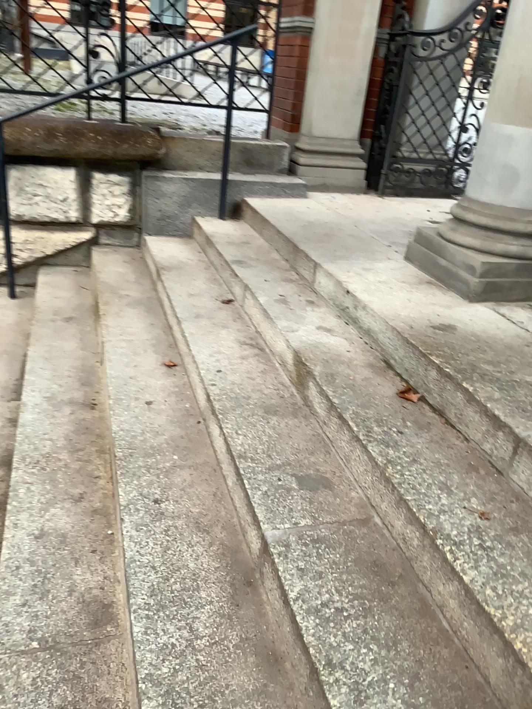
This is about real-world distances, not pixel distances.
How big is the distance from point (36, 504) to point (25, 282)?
2.34 metres

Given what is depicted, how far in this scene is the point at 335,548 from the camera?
57.7 inches

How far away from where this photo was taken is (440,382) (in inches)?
72.8

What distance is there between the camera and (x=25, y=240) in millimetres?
3783

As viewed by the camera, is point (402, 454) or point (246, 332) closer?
point (402, 454)

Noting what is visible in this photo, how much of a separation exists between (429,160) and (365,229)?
156cm

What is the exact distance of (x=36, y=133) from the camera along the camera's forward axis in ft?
11.7

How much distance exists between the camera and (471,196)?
8.17 ft

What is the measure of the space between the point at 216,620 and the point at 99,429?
1094 mm

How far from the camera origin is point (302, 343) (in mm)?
2225

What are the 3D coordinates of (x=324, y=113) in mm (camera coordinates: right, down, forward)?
(422, -1662, 4199)

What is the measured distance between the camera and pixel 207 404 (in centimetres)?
210

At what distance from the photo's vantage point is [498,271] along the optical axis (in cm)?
234

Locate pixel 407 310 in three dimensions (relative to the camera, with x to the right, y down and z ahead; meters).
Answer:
(0.55, -0.14, 2.28)

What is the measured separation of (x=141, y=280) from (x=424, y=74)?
8.42ft

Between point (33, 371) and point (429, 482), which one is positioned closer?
point (429, 482)

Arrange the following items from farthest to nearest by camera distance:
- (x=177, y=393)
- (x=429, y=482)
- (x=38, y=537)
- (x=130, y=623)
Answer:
(x=177, y=393) → (x=38, y=537) → (x=429, y=482) → (x=130, y=623)

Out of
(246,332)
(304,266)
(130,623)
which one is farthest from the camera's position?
(304,266)

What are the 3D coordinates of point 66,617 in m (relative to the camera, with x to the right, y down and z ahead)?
(-0.52, 0.70, 1.53)

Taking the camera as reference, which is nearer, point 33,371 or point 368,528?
point 368,528

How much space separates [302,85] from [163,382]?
2765mm

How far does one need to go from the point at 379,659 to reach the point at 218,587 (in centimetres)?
46

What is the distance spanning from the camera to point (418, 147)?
4.47 m
